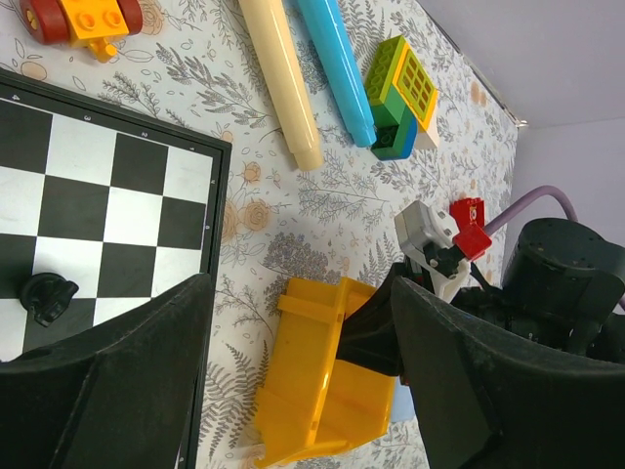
Under 100 mm from the camera, the surface at <296, 343>? Answer: No
Under 360 mm from the camera, the surface at <20, 316>? Answer: Yes
Under 40 mm from the camera, the surface at <426, 307>? Answer: No
Under 300 mm from the camera, the surface at <335, 240>? Answer: No
Under 220 mm from the camera, the surface at <246, 293>? Answer: No
Under 30 mm from the camera, the surface at <604, 399>? Answer: No
